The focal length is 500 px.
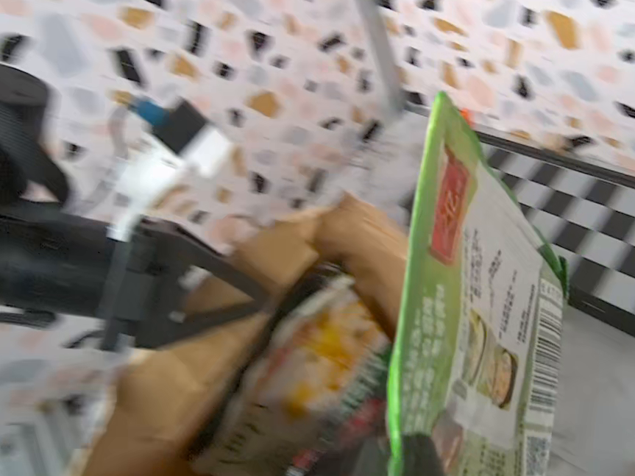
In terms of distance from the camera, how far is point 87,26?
653 millimetres

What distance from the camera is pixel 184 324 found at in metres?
0.342

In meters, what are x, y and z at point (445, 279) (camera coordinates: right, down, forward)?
(0.029, 0.008, 0.108)

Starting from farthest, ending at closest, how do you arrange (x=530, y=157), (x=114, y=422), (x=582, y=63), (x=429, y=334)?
(x=530, y=157)
(x=582, y=63)
(x=114, y=422)
(x=429, y=334)

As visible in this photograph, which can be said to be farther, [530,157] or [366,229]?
[530,157]

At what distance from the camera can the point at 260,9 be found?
757 mm

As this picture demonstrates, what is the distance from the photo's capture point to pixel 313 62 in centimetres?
84.1

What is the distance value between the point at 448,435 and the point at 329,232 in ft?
0.983

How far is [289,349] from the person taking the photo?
17.25 inches

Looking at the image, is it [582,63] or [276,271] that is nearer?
[276,271]

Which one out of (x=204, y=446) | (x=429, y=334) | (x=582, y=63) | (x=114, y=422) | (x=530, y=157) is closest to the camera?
(x=429, y=334)

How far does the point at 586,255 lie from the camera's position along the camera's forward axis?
53.3 centimetres

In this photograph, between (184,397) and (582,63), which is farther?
(582,63)

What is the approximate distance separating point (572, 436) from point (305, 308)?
0.290m

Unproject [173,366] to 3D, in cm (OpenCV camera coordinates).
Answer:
(-9.3, 7.8, 36.8)

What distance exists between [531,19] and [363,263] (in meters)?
0.438

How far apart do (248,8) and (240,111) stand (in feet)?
0.484

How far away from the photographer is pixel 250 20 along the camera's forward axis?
2.485 feet

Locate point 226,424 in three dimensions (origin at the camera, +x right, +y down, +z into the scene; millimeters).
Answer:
(-66, 132, 420)

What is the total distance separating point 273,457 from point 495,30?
591 millimetres

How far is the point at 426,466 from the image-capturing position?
0.276 feet

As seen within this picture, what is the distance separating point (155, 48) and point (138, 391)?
0.491 metres

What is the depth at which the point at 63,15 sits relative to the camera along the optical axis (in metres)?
0.637
